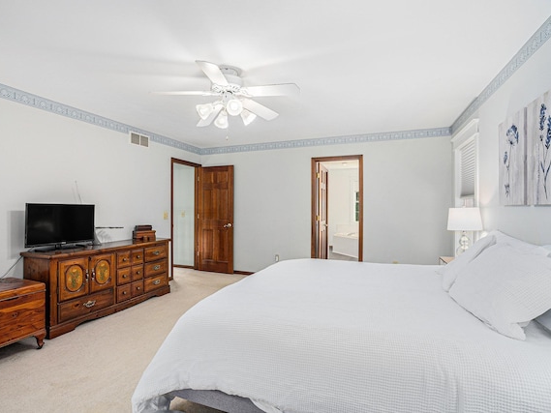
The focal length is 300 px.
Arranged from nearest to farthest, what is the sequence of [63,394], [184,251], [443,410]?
[443,410] < [63,394] < [184,251]

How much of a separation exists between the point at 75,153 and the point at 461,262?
409 centimetres

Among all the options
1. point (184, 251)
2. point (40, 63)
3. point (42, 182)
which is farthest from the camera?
point (184, 251)

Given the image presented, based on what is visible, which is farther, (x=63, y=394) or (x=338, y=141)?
(x=338, y=141)

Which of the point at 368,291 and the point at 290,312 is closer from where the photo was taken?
the point at 290,312

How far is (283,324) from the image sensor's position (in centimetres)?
148

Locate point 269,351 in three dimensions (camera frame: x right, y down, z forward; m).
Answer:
(-0.03, 0.68, 1.40)

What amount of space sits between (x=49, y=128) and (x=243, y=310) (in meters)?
3.20

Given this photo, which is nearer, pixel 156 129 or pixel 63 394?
pixel 63 394

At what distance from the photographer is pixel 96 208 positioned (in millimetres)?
3780

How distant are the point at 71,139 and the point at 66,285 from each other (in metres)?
1.72

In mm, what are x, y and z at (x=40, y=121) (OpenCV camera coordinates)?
(-2545, -920, 3159)

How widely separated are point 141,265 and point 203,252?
6.75 ft

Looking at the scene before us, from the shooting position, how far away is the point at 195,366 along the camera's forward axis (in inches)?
58.0

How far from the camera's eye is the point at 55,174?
331 centimetres

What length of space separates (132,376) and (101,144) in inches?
115

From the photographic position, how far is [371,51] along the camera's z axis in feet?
7.61

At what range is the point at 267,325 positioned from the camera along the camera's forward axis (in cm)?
149

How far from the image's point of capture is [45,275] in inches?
110

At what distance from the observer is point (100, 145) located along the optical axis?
3.85 m

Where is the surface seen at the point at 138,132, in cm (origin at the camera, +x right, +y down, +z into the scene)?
(-206, -112, 446)

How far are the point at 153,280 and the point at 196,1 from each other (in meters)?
3.44

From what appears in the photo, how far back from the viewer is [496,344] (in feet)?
4.18
